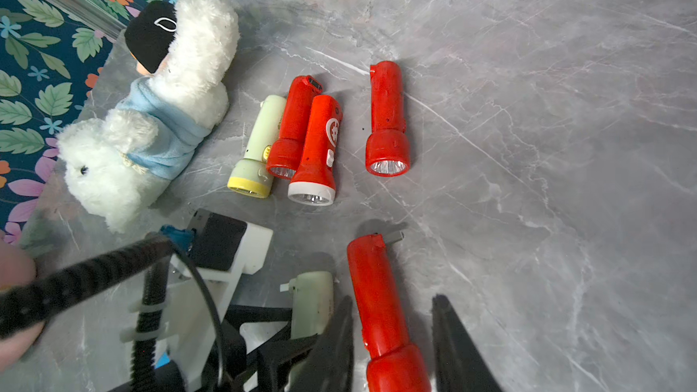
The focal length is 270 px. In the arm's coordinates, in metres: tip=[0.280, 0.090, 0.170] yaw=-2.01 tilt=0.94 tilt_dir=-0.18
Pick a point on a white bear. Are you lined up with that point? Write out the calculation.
White bear: at (157, 111)
Spot straight below the gripper: (449, 298)
Error right in the image ≈ -0.318 m
Error up in the image ≈ 0.187 m
Image right, in the arm's axes = (cos(yaw), sin(yaw)) = (cos(-2.01), sin(-2.01)) = (-0.425, -0.905)
Image up, in the arm's axes = (-sin(yaw), cos(yaw)) = (0.905, -0.425)
Move = error right × image right + error up × image up = -0.318 × (-0.425, -0.905) + 0.187 × (0.905, -0.425) = (0.304, 0.208) m
Target = tip + move = (0.280, 0.090) + (0.304, 0.208) = (0.584, 0.298) m
Distance to move = √(0.304² + 0.208²) = 0.368 m
Lined up (within 0.02 m)? 0.368 ≥ 0.02, so no
